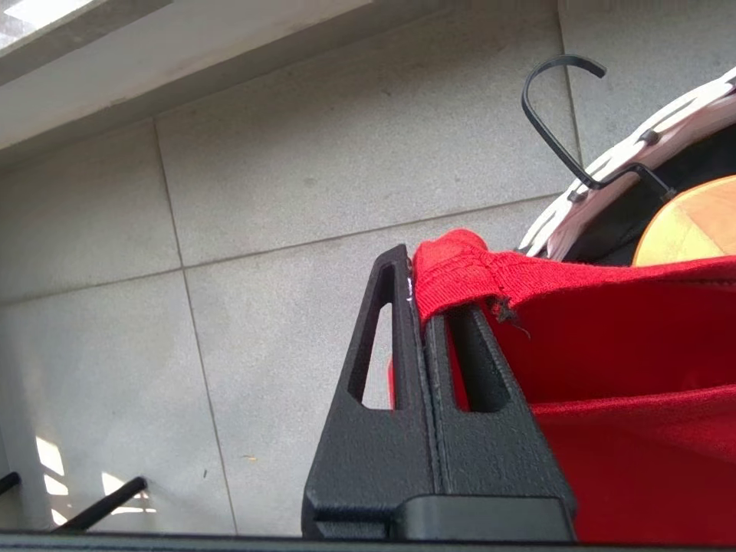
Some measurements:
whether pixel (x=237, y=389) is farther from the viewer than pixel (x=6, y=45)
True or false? true
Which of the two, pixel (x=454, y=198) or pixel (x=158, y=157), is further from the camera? pixel (x=158, y=157)
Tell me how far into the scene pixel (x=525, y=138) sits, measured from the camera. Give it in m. around 0.601 m
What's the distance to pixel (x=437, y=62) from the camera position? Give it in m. around 0.626 m
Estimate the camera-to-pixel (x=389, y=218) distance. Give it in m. around 0.677 m
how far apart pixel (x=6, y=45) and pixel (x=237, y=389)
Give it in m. around 0.541 m
